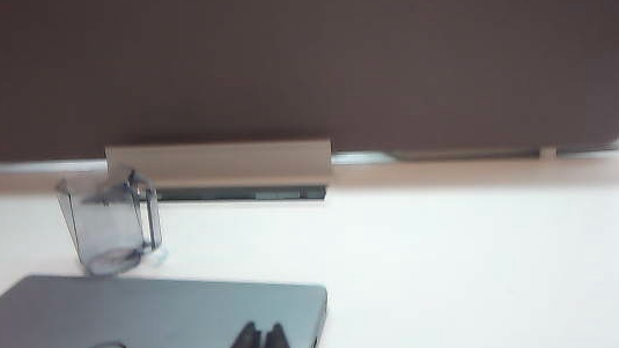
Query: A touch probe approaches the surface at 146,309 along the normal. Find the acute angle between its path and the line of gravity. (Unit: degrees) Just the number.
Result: 1
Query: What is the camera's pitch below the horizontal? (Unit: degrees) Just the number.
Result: 21
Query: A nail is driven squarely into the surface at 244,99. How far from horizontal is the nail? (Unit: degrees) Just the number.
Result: 3
